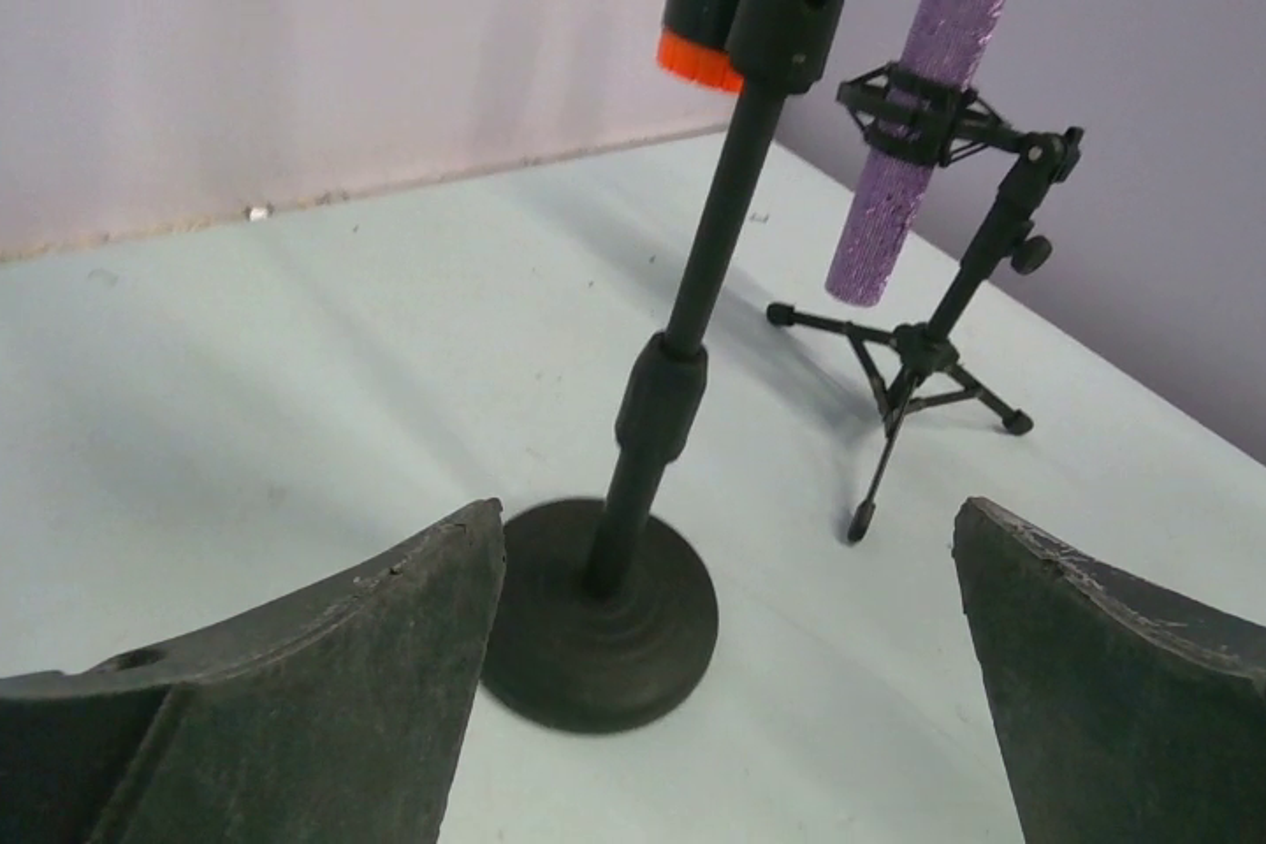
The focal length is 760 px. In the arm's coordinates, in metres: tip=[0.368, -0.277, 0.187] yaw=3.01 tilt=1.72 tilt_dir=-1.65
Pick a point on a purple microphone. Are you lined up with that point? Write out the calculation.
Purple microphone: at (890, 183)
Going straight down, the gripper lands: below the image
Error right in the image ~ 0.101 m
Error up in the image ~ 0.311 m
Image right, in the arm's axes = (cos(yaw), sin(yaw)) = (cos(3.01), sin(3.01)) = (-0.991, 0.131)
Image up, in the arm's axes = (-sin(yaw), cos(yaw)) = (-0.131, -0.991)
Move = error right * image right + error up * image up = 0.101 * (-0.991, 0.131) + 0.311 * (-0.131, -0.991) = (-0.141, -0.295) m
New position = tip + move = (0.368, -0.277) + (-0.141, -0.295) = (0.227, -0.572) m
Length of the move = sqrt((-0.141)**2 + (-0.295)**2) = 0.327 m
Lined up (within 0.02 m)? 0.327 >= 0.02, so no
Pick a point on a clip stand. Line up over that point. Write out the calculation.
Clip stand: at (932, 123)
Going straight down, the gripper lands: below the image
Error right in the image ~ 0.108 m
Error up in the image ~ 0.306 m
Image right, in the arm's axes = (cos(yaw), sin(yaw)) = (cos(3.01), sin(3.01)) = (-0.991, 0.131)
Image up, in the arm's axes = (-sin(yaw), cos(yaw)) = (-0.131, -0.991)
Move = error right * image right + error up * image up = 0.108 * (-0.991, 0.131) + 0.306 * (-0.131, -0.991) = (-0.147, -0.289) m
New position = tip + move = (0.368, -0.277) + (-0.147, -0.289) = (0.221, -0.566) m
Length of the move = sqrt((-0.147)**2 + (-0.289)**2) = 0.324 m
Lined up already (within 0.02 m)? 0.324 >= 0.02, so no
